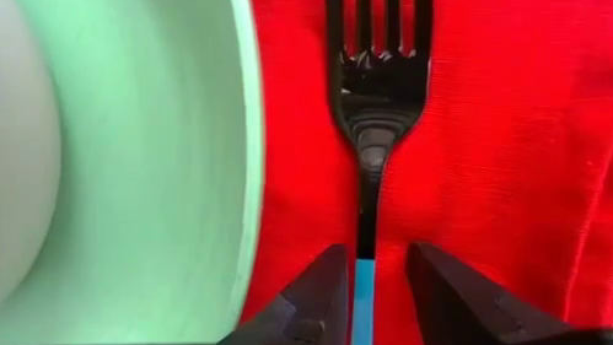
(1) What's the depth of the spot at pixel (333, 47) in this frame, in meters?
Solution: Roughly 0.100 meters from the viewpoint.
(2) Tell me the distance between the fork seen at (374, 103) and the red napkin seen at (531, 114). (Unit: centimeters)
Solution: Around 3.9 centimeters.
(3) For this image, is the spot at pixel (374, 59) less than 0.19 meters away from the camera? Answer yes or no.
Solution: yes
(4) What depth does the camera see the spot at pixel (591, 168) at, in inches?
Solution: About 3.5 inches from the camera.
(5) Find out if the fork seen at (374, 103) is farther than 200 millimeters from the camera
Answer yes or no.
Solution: no
